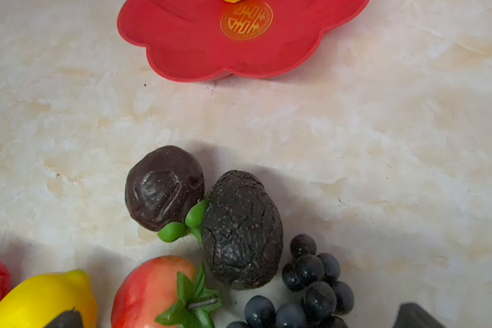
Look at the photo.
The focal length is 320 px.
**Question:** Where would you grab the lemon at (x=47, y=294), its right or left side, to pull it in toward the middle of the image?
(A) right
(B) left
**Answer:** A

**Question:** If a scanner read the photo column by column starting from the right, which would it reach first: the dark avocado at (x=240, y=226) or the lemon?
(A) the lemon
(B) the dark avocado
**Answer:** B

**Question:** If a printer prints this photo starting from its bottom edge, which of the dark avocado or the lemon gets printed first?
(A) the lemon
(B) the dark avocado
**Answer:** A

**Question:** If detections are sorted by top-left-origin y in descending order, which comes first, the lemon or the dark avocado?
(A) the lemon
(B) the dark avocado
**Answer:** A

